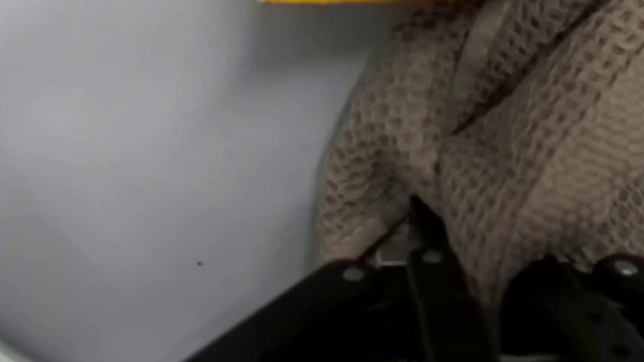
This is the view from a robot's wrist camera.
Q: Which lies at the greater depth: point (47, 197) or point (501, 83)?
A: Point (47, 197) sits farther back.
Q: Guess how far the grey plate near (80, 132) is from the lens. (in millimeters)
A: About 156mm.
Q: Taking depth into account, what's the distance between the grey plate near (80, 132) and point (219, 217) (millimeters)?
A: It comes to 46mm.
Q: How far does the camera sit from point (30, 234) (millimeters)?
A: Approximately 164mm.
Q: point (184, 147) or point (581, 206) nearer to camera
A: Point (581, 206) is the nearer one.
Q: What's the as-the-crow-flies distance from point (184, 147) to point (581, 206) (millimeters)?
A: Estimated: 106mm.
Q: Work out how far point (219, 217) is from the camera's viewpoint. (in millimeters)
A: 174mm, roughly.
